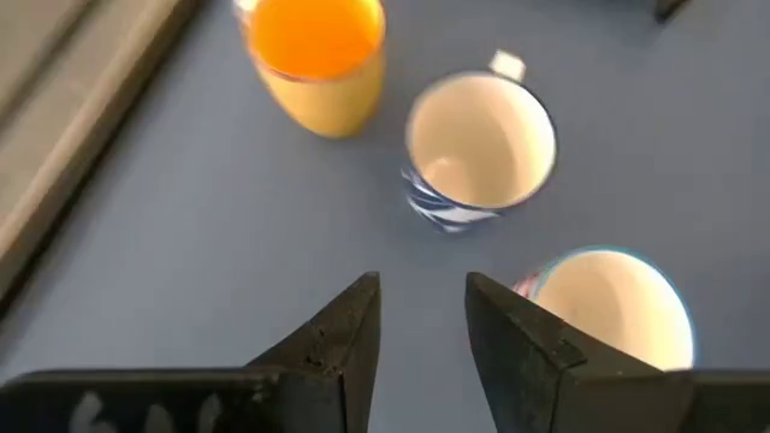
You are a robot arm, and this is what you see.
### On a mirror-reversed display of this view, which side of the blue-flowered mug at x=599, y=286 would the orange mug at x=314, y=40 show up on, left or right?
right

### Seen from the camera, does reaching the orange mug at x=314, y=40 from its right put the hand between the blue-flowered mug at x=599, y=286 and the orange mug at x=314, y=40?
yes

